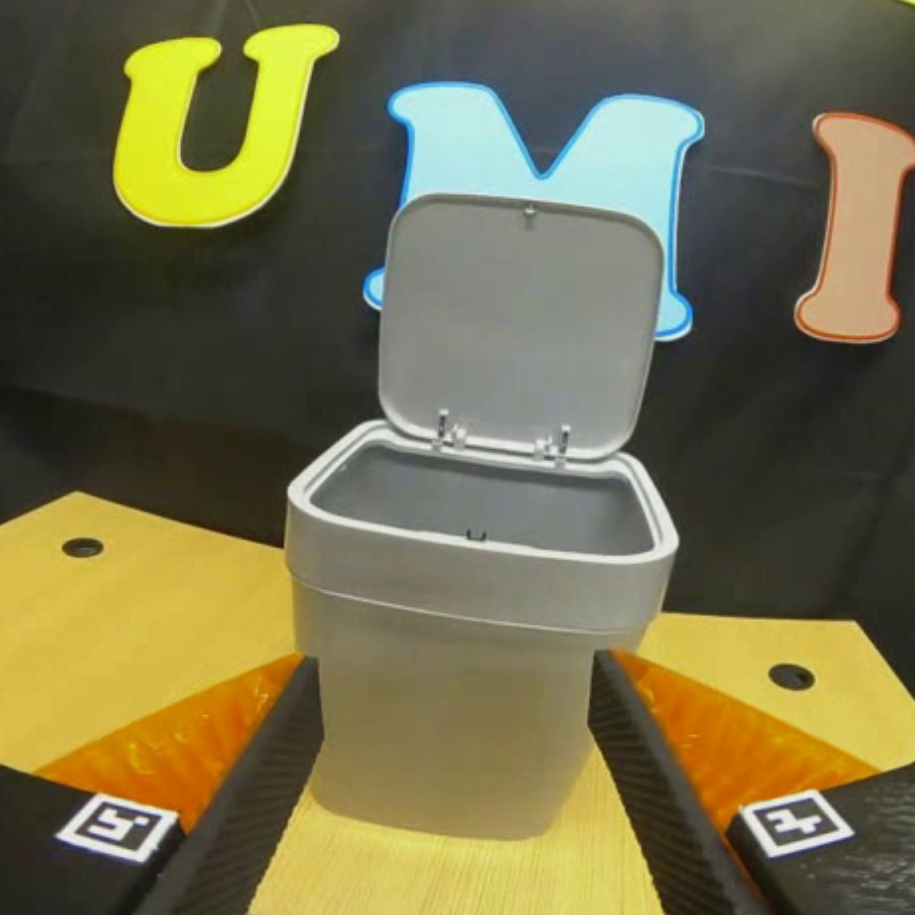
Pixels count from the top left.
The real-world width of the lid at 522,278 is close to one hundred eighty-four millimetres.
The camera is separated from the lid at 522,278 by four hundred four millimetres.
